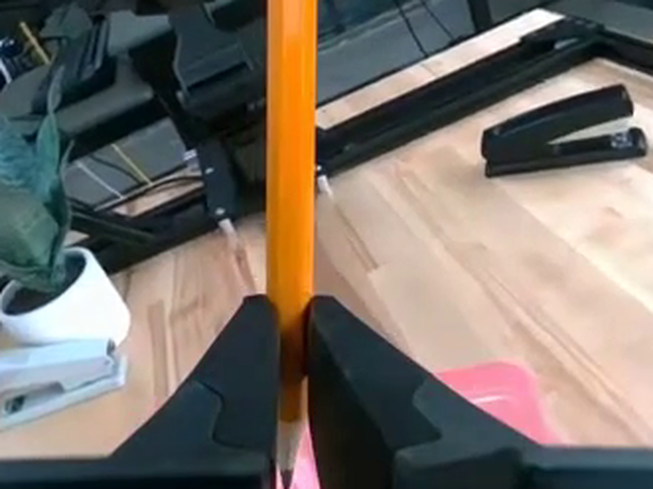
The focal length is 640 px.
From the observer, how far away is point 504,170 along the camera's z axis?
0.560 metres

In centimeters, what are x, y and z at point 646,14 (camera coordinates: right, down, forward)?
(121.4, -88.8, 259.7)

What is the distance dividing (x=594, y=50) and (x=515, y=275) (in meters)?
0.324

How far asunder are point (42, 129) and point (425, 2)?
331.1 cm

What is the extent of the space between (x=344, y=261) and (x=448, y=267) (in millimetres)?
89

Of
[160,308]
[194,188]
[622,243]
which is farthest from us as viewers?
[194,188]

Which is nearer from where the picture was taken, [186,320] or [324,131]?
[186,320]

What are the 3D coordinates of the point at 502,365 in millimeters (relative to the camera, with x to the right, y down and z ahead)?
(103, 72, 405)

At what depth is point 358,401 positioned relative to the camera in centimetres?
7.1

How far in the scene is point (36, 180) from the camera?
465 millimetres

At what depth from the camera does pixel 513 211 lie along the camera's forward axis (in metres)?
0.520

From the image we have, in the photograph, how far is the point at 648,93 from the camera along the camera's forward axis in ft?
1.919

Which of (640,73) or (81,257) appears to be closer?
(81,257)

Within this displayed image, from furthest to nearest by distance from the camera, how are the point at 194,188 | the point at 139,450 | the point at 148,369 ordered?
1. the point at 194,188
2. the point at 148,369
3. the point at 139,450

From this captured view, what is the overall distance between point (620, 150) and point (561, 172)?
0.144 ft

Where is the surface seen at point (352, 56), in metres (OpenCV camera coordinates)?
(0.121, -0.952, 3.231)

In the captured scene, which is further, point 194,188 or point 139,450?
point 194,188

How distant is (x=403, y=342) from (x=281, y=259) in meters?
0.358

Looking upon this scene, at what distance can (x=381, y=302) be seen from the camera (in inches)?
19.05

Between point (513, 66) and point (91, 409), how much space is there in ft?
1.730

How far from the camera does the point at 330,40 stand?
338.2cm

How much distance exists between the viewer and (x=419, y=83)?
74.4cm

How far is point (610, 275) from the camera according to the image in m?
0.436
